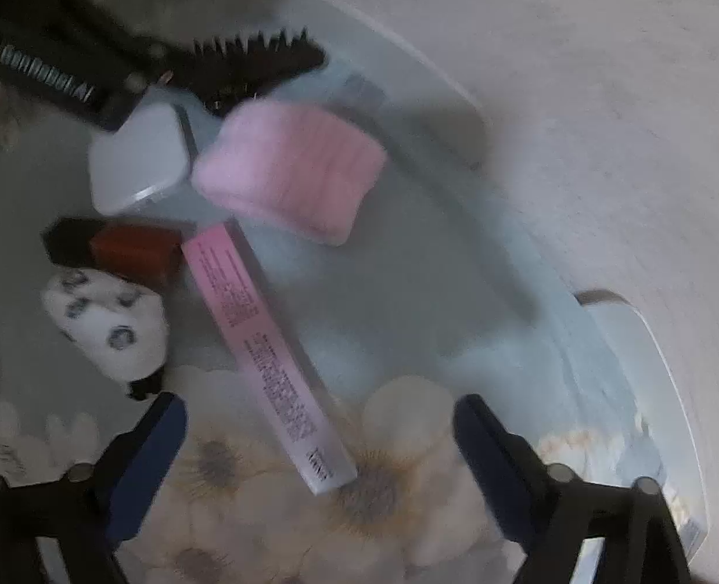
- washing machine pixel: No washing machine in this image.
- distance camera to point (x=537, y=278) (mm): 175
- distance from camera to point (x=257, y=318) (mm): 151
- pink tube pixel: (x=259, y=355)
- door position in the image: No door in view.
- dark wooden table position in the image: Not visible.
